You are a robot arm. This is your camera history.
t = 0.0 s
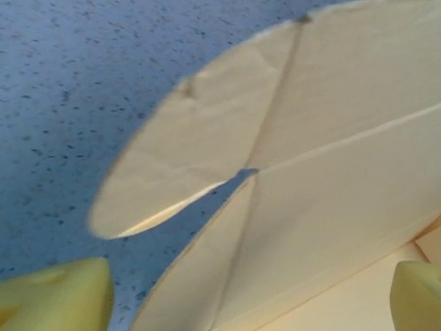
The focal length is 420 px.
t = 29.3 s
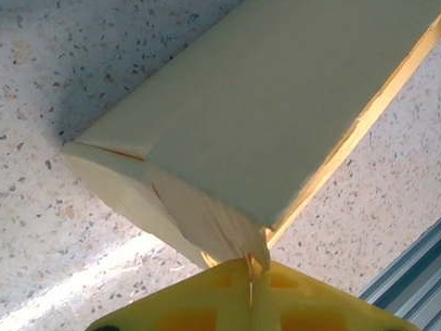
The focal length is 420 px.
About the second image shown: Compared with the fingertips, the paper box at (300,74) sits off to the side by 1.2 centimetres to the right.
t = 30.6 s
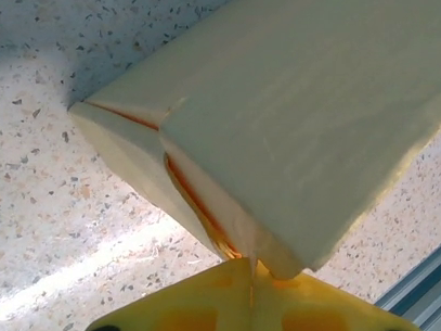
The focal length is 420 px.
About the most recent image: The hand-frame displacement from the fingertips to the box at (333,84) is 1.8 centimetres to the right, 3.9 centimetres up and 2.0 centimetres forward.
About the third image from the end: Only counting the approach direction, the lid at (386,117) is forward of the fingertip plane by 1.9 centimetres.
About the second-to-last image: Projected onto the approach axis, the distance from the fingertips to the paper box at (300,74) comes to 3.7 centimetres.
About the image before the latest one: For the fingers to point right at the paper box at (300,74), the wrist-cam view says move up.
